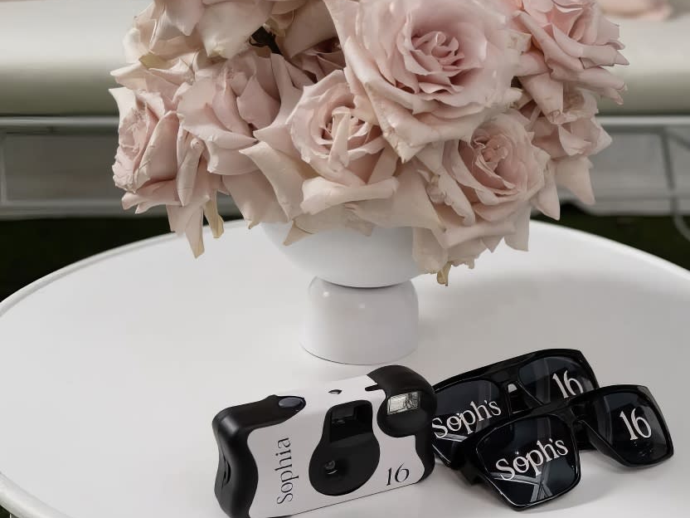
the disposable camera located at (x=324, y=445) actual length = 4.5 in
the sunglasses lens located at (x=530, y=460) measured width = 2.0 in
